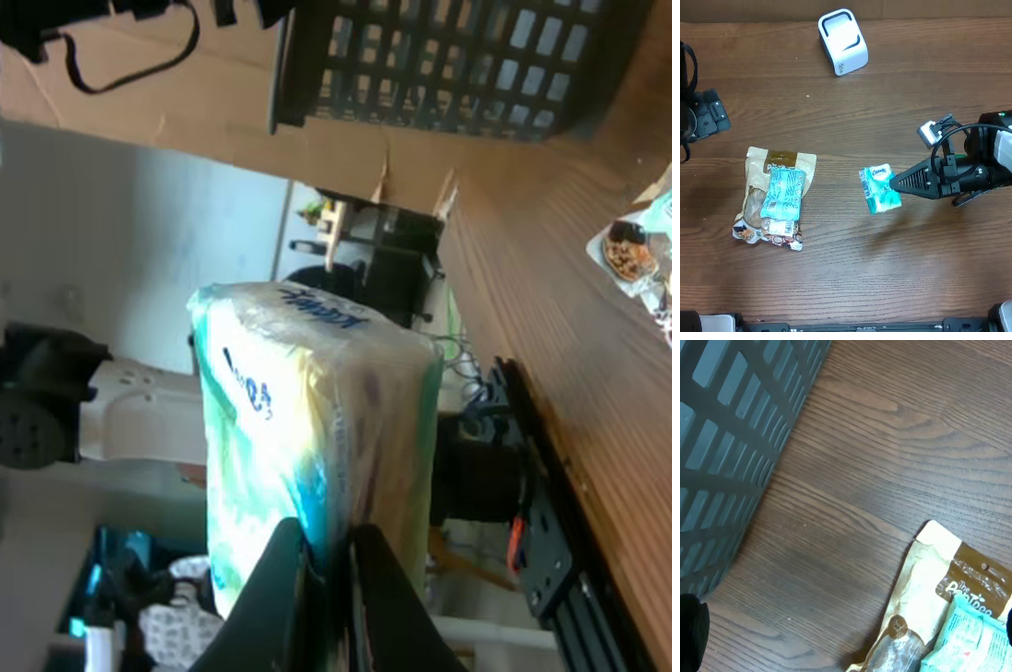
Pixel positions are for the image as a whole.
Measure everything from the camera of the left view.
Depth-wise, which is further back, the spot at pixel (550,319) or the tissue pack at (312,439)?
The spot at pixel (550,319)
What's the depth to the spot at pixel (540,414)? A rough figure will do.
Roughly 52 cm
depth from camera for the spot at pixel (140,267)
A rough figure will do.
Roughly 387 cm
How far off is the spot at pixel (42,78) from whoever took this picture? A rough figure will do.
Roughly 79 cm
